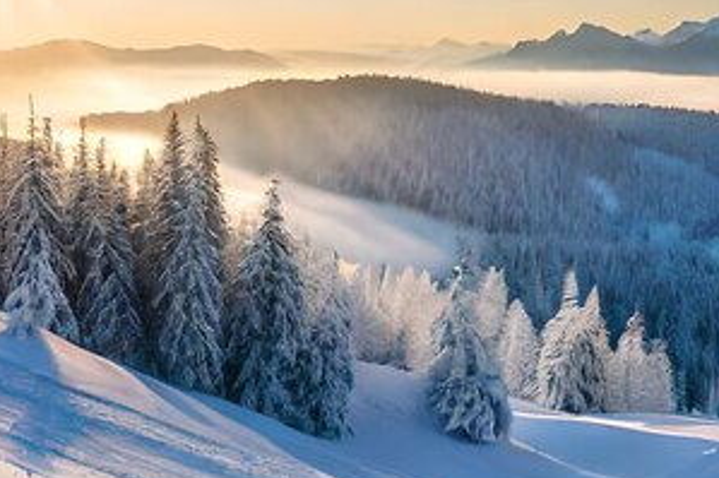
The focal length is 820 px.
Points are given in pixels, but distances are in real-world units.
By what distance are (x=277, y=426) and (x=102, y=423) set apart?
1081 cm

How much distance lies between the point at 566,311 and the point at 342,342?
104ft

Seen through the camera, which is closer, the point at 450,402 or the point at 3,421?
the point at 3,421

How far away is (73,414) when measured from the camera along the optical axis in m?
15.9

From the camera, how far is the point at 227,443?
19.3 metres

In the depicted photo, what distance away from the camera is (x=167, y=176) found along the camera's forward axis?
34.8 m

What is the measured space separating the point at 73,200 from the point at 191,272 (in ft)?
23.5

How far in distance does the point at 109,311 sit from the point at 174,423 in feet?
49.1

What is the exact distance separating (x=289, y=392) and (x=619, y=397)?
4317 cm

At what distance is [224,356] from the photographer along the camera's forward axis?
33.9 meters

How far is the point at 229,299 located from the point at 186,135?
787 cm

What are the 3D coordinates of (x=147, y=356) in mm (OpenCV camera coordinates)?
(-9144, 5092, 34387)

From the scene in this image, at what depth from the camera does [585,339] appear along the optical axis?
2337 inches

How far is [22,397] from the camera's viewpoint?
15.9 metres

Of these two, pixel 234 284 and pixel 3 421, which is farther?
pixel 234 284

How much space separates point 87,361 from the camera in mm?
22261

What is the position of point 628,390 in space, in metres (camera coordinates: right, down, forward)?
(21.41, 12.37, 69.60)

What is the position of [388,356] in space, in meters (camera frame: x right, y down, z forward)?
(2.43, 10.74, 75.09)

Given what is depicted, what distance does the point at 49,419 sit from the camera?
48.9 ft

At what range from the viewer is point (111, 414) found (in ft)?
56.9
